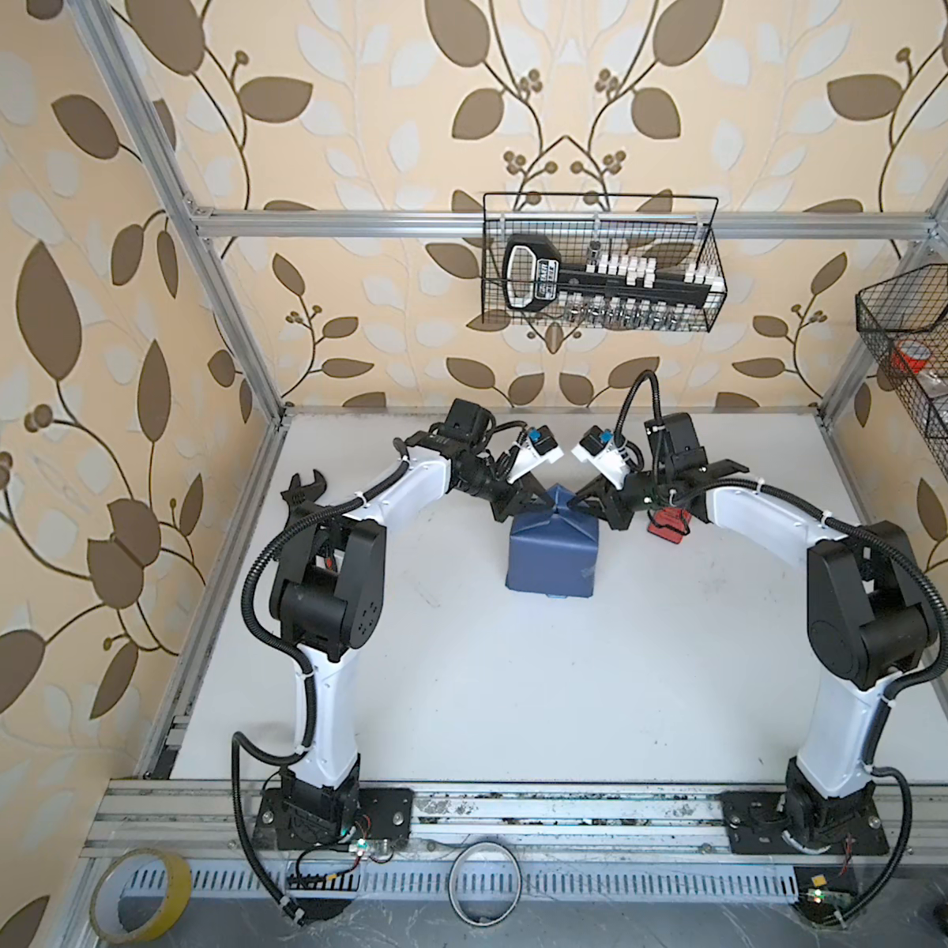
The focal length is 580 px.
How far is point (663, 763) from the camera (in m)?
0.818
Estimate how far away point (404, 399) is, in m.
1.231
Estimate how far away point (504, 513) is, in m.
0.835
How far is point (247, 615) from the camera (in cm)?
49.3
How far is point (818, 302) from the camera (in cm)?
106.4
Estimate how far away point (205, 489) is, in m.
1.018
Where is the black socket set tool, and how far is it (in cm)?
(603, 290), 86.9 cm
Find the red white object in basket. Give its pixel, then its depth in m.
(908, 351), 0.899 m
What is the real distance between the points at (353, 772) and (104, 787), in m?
0.389
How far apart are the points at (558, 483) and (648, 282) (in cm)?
32.0
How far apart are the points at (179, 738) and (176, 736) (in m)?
0.010
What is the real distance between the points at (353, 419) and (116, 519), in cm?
51.0
